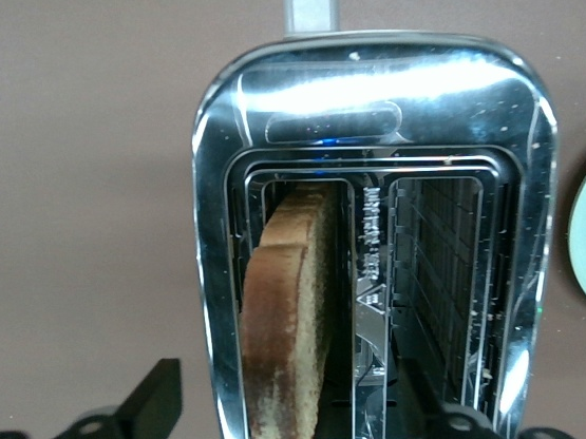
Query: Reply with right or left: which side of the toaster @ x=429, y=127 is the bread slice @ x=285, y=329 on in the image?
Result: Left.
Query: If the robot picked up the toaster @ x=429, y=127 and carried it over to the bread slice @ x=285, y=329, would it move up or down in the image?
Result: Down.
